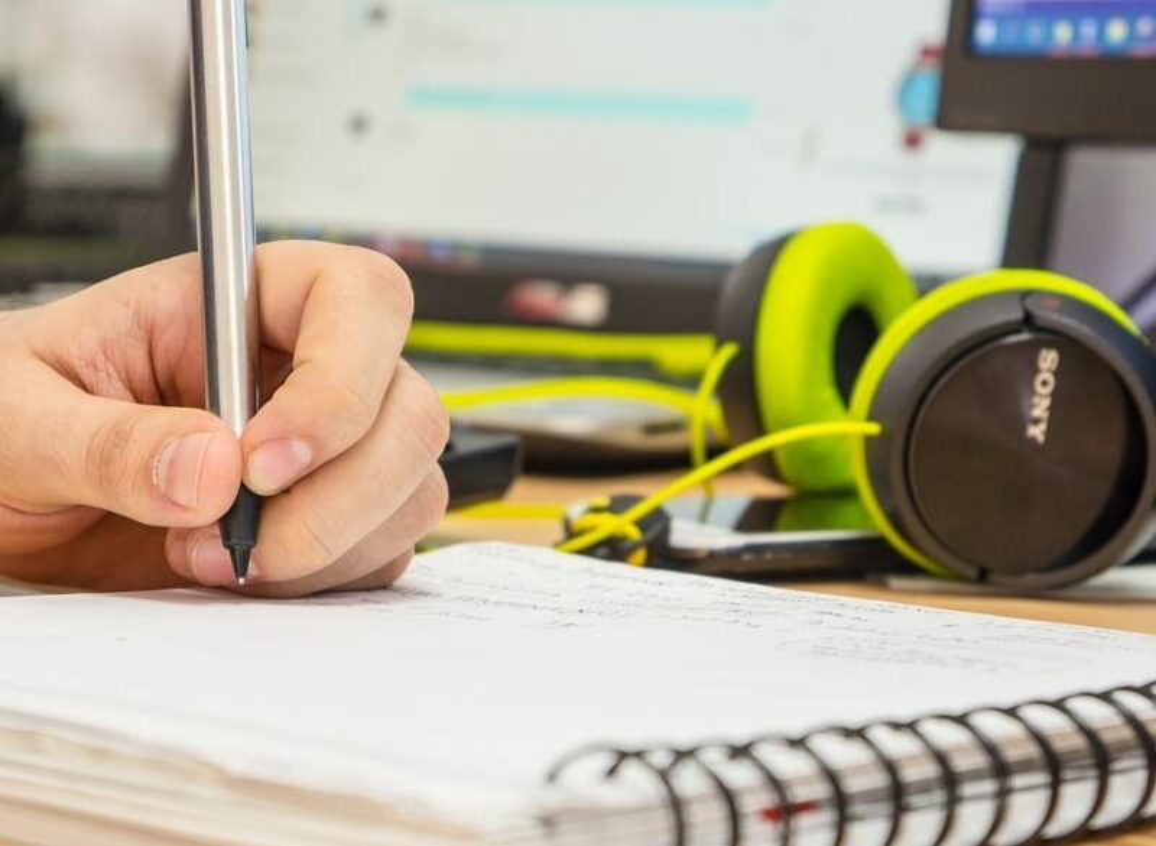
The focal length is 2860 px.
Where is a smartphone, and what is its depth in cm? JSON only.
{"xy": [778, 540], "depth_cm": 75.9}
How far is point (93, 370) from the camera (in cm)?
68.6
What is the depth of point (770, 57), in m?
1.10
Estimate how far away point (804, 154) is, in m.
1.09
